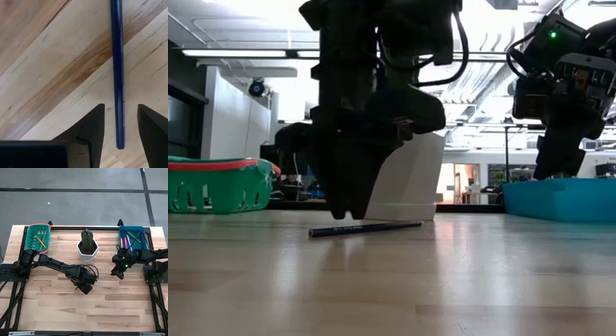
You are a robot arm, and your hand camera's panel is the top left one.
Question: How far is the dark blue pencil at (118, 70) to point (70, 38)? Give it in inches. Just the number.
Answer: 1.6

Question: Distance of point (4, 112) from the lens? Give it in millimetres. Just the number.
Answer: 130

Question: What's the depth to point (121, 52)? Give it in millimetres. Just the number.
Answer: 102

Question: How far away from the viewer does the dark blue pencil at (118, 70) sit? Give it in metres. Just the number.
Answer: 0.106

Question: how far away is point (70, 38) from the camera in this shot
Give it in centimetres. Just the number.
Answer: 10.5

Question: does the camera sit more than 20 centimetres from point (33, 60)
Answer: No.

